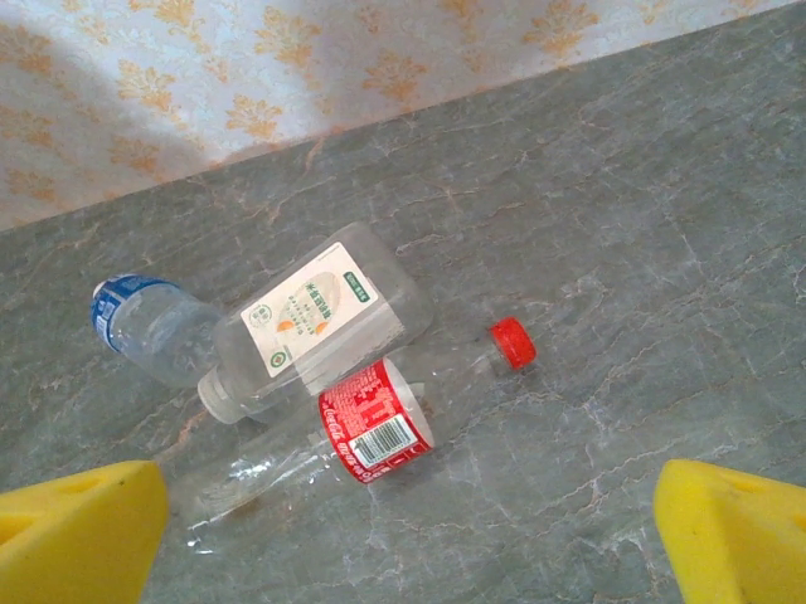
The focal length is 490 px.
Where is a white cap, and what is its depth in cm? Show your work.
Location: (222, 408)
Endpoints: (204, 375), (232, 423)
Span in pixels = √((232 - 204)² + (423 - 375)²) = 56 px
True span ≈ 3.8 cm
Depth = focal length · true span / span in pixels = 490 · 3.8 / 56 = 33.2 cm
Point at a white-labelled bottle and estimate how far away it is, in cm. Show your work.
Location: (345, 305)
Endpoints: (209, 408), (401, 265)
Span in pixels = √((401 - 209)² + (408 - 265)²) = 239 px
True span ≈ 16.1 cm
Depth = focal length · true span / span in pixels = 490 · 16.1 / 239 = 33.0 cm
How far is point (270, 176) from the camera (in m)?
0.482
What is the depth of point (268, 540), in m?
0.320
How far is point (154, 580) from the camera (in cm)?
33.1
